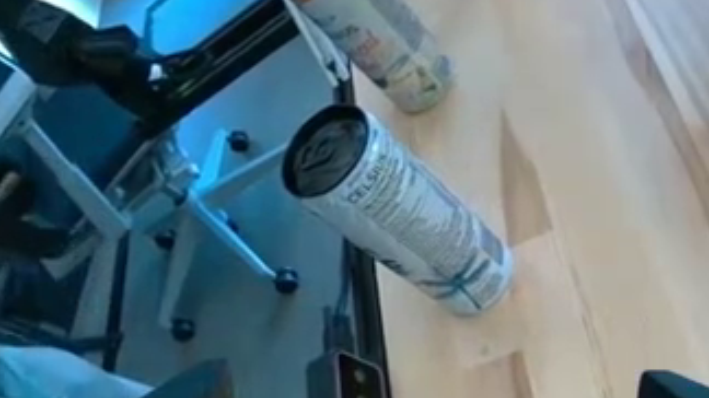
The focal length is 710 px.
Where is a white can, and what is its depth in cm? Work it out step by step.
Pixel: (359, 182)
Opposite edges: (364, 250), (434, 177)
Size in the image = sqrt((434 - 364)^2 + (250 - 177)^2) = 101 px
True size ≈ 5.3 cm
Depth = focal length * true size / size in the image = 710 * 5.3 / 101 = 37.3 cm
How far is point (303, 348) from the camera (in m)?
1.719
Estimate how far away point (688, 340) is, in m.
0.371
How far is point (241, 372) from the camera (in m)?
1.818
